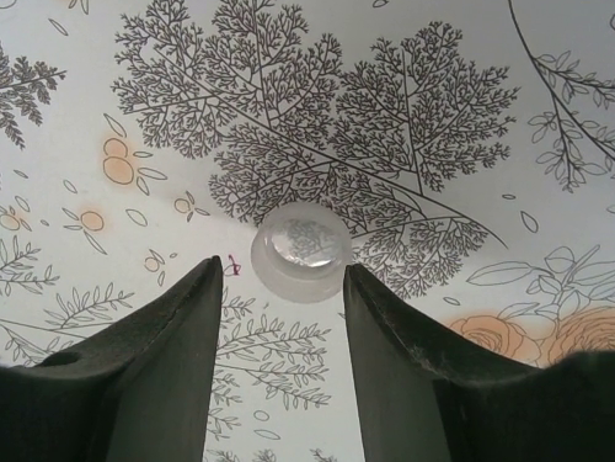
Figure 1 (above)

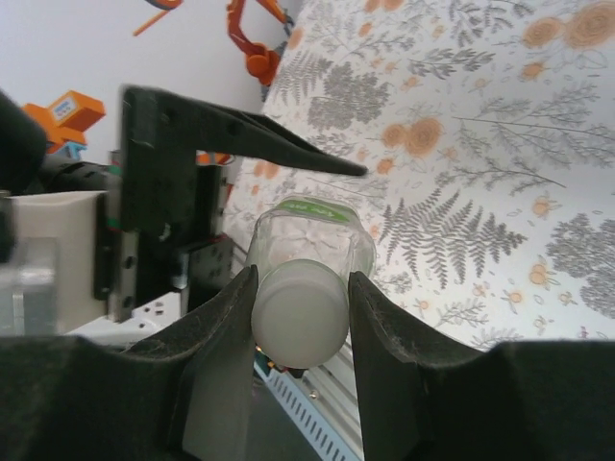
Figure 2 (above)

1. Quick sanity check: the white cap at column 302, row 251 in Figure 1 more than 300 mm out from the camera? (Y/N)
N.
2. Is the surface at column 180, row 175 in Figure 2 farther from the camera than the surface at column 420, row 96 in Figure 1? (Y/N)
Y.
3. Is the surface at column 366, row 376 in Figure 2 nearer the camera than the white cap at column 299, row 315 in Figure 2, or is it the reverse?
The surface at column 366, row 376 in Figure 2.
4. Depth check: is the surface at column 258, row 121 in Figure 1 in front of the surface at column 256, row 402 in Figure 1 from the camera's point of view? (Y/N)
Y.
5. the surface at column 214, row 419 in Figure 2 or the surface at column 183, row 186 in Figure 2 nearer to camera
The surface at column 214, row 419 in Figure 2.
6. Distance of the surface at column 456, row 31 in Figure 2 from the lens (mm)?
423 mm.
